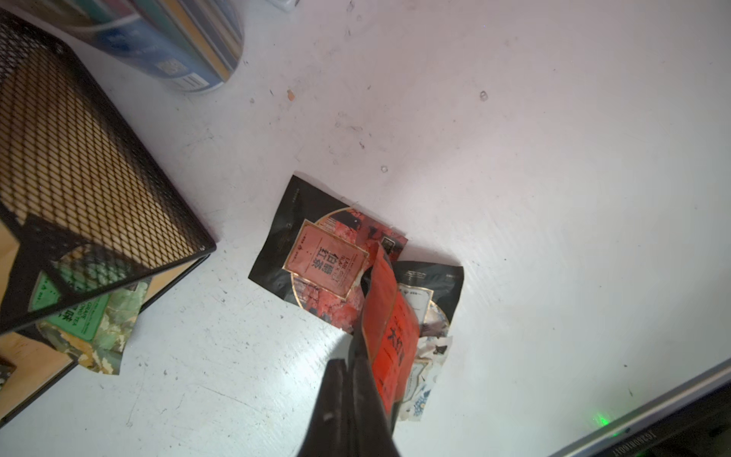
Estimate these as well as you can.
Input: Estimate the true distance between the point at [559, 218] and the point at [172, 305].
Output: The distance is about 28.6 centimeters.
Input: Work out how far the point at [54, 131] is from the point at [547, 374].
Output: The distance is about 37.2 centimeters.
Input: Distance from the point at [146, 251] to the point at [489, 287]?
Output: Estimated: 23.5 centimeters.
Input: For my depth test, please say which of the point at [54, 131] and the point at [547, 374] is the farther object.
Output: The point at [547, 374] is more distant.
Input: How much distance separates the camera from the point at [559, 218]?
Output: The depth is 17.8 centimeters.
